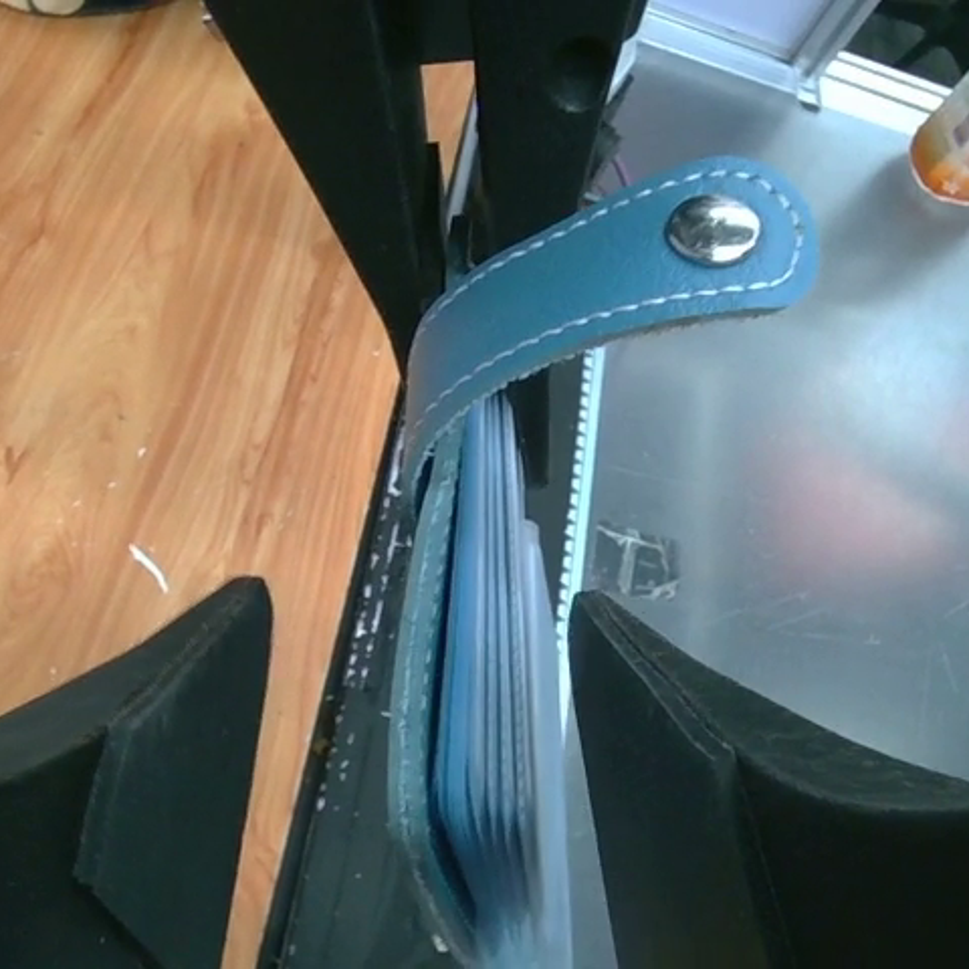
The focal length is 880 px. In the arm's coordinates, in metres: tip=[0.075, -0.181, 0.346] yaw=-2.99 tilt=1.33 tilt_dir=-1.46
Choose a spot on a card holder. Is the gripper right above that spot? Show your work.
Card holder: pixel (687, 253)
Going straight down, the gripper lands at: (283, 811)
Gap right in the image ≈ 0.014 m
Gap up in the image ≈ 0.014 m
Image right, in the arm's axes = (cos(yaw), sin(yaw)) = (cos(-2.99), sin(-2.99)) = (-0.989, -0.151)
Image up, in the arm's axes = (-sin(yaw), cos(yaw)) = (0.151, -0.989)
Move = gap right * image right + gap up * image up = 0.014 * (-0.989, -0.151) + 0.014 * (0.151, -0.989) = (-0.012, -0.016) m
Target = tip + move = (0.075, -0.181) + (-0.012, -0.016) = (0.063, -0.197) m
Length of the move = sqrt((-0.012)^2 + (-0.016)^2) = 0.02000 m
Lined up (within 0.02 m)? 0.02000 >= 0.02, so no
